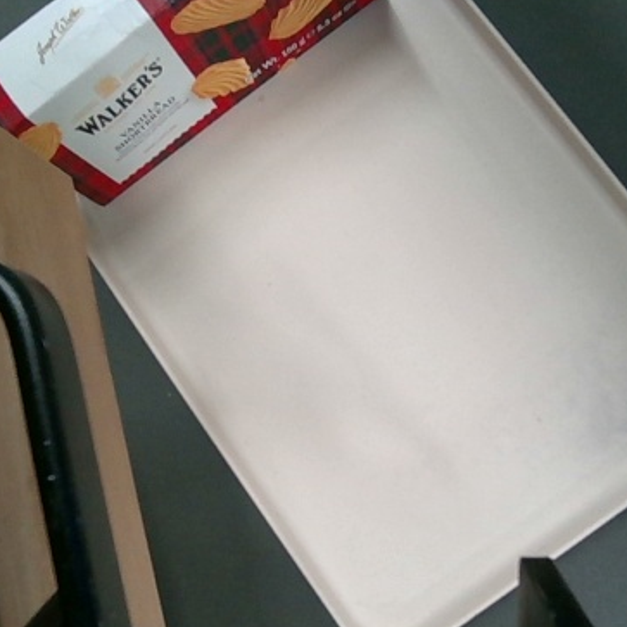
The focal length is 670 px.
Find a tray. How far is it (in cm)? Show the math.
Position in the image: (430, 332)
Edges: (242, 106), (583, 534)
Size in pixels = sqrt((583 - 242)^2 + (534 - 106)^2) = 547 px
Actual size ≈ 31.3 cm
Depth = focal length * actual size / size in pixels = 670 * 31.3 / 547 = 38.3 cm
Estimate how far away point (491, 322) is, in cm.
37.5
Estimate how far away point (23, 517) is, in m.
0.164
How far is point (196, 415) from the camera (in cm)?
38.6
